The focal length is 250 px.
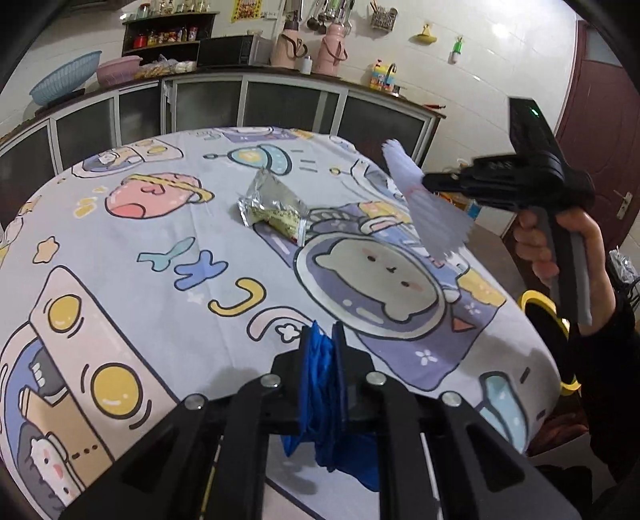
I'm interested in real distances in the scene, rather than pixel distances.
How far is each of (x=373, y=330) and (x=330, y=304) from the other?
1.76 inches

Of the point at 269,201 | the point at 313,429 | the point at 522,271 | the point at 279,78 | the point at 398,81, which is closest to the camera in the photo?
the point at 313,429

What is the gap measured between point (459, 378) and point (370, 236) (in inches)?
8.10

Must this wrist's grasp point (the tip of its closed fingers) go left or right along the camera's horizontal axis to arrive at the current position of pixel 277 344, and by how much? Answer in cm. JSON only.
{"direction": "left", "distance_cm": 3.2}

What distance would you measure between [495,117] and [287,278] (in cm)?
204.9

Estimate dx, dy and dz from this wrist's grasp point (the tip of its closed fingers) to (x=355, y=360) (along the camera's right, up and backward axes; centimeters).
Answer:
(1.4, 0.0, 3.8)

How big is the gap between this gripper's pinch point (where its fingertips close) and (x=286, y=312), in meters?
0.078

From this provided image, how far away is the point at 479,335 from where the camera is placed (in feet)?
0.740

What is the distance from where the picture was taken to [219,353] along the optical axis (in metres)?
0.163

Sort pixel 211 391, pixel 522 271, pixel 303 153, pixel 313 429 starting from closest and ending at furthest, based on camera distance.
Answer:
pixel 313 429, pixel 211 391, pixel 303 153, pixel 522 271

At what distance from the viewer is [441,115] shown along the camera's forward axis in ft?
3.172

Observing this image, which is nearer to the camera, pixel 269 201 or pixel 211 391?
pixel 211 391

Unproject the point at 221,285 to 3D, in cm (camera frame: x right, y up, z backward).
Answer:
(-8.8, -1.2, -20.7)

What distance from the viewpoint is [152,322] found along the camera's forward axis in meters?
0.163

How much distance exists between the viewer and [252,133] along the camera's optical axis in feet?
1.781

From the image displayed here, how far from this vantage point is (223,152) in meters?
0.425

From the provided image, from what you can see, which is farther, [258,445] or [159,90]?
[159,90]

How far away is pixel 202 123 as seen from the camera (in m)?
1.254

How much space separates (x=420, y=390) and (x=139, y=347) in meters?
0.225

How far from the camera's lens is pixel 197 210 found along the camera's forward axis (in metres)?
0.276

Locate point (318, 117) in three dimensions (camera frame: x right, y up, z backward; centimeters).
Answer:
(-0.8, 83.1, -113.4)

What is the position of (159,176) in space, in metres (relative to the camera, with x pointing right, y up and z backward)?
(-0.264, 0.158, -0.321)

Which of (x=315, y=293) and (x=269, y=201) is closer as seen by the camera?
(x=315, y=293)

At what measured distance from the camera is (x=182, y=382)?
13.9 cm

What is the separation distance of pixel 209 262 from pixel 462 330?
0.887 feet

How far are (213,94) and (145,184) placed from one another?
131.0 cm

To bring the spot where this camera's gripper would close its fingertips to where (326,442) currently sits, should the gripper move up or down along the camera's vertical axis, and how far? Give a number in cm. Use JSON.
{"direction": "down", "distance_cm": 3.4}
